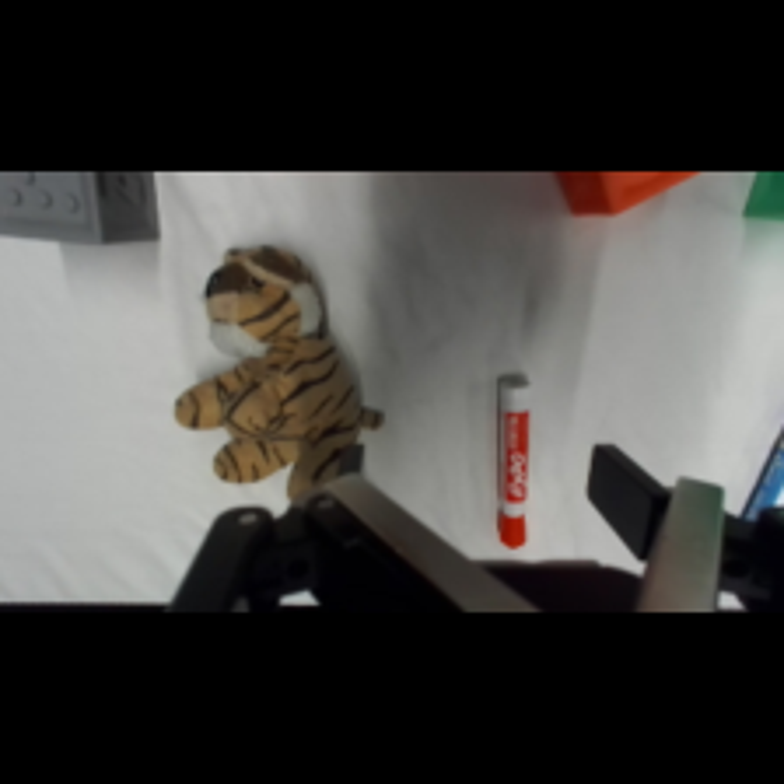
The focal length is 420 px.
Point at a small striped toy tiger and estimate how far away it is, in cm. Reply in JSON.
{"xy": [271, 390], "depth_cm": 20.4}
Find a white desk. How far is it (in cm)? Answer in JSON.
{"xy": [89, 439], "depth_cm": 28.8}
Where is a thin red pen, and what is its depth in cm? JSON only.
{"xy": [512, 460], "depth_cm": 27.2}
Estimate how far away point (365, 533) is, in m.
0.092
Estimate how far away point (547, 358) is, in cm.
26.5
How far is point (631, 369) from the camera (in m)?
0.266
